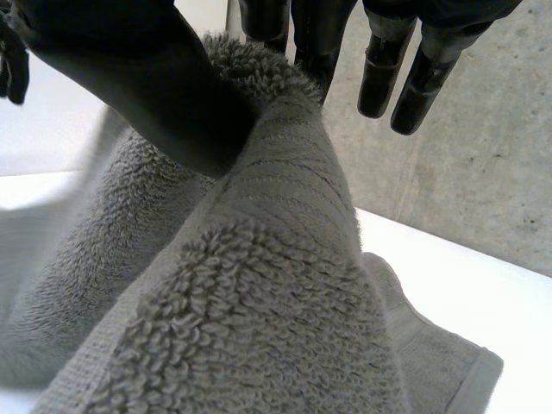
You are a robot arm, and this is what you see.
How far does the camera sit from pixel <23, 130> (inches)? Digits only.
27.2
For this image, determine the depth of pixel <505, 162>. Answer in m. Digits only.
0.552
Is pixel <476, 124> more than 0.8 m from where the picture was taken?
no
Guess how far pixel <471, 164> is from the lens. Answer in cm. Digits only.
58.6
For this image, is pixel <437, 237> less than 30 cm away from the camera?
no
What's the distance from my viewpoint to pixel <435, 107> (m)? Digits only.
0.609
